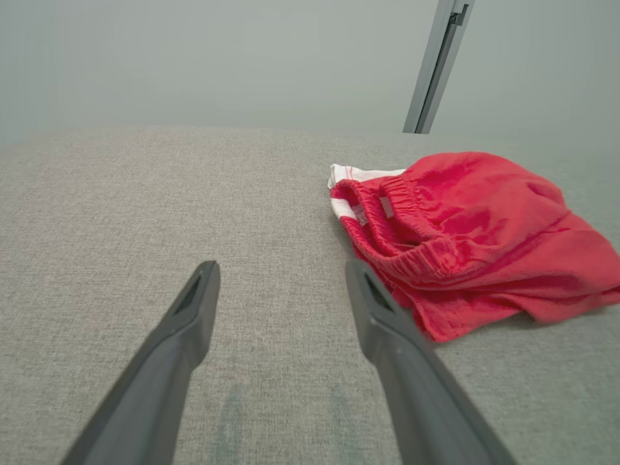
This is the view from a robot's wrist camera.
distance from camera to the spot at pixel 224,33?
Answer:
0.580 m.
The spot at pixel 561,312 is how far from the camera?
Answer:
0.175 m.
How far from the camera would you say the spot at pixel 316,111 is?
Answer:
0.682 m.
Compare the spot at pixel 166,152 with the spot at pixel 551,239: which one is closer to the camera?
Answer:
The spot at pixel 551,239.
Not the pixel distance, the real one: how far is the spot at pixel 224,33 from the spot at pixel 541,431?
Answer:
0.688 m.
